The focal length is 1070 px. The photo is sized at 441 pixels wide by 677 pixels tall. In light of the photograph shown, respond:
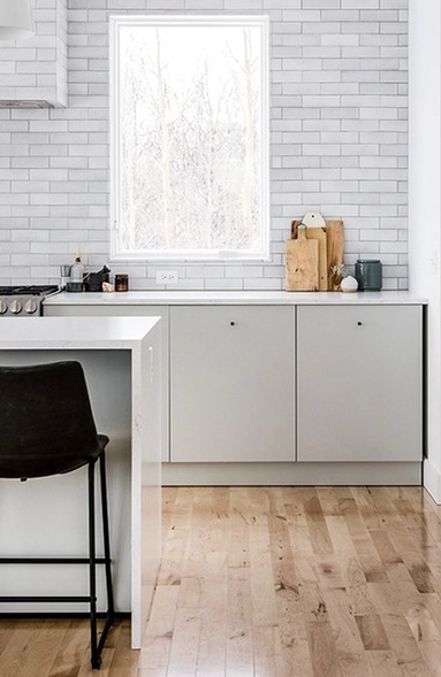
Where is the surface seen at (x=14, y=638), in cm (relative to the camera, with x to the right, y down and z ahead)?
(-66, 96, 356)

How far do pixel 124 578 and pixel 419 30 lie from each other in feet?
11.0

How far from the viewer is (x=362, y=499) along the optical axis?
17.5 feet

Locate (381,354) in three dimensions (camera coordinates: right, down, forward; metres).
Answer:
(0.82, 0.08, 5.45)

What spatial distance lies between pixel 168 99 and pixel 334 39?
1.00m

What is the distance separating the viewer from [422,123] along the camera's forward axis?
5.53m

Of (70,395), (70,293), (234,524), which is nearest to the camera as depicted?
(70,395)

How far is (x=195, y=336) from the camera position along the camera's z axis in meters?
5.47

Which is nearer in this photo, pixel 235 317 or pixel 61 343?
pixel 61 343

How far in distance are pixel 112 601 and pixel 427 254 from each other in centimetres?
261

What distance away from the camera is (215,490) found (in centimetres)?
555

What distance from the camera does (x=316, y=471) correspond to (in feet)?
18.4

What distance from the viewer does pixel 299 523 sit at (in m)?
4.91

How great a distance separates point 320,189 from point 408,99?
71 cm

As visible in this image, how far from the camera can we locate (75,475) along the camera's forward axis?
3646 mm

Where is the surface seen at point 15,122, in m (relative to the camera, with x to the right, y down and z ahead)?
(-1.15, -1.22, 5.96)

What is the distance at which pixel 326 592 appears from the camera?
13.0ft

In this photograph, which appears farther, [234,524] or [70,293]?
[70,293]

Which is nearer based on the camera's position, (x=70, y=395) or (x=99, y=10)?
(x=70, y=395)

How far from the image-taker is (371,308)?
5.42 meters

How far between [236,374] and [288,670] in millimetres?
2345

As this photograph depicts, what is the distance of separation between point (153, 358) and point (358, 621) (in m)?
1.14

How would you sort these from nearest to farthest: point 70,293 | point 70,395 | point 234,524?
point 70,395 → point 234,524 → point 70,293
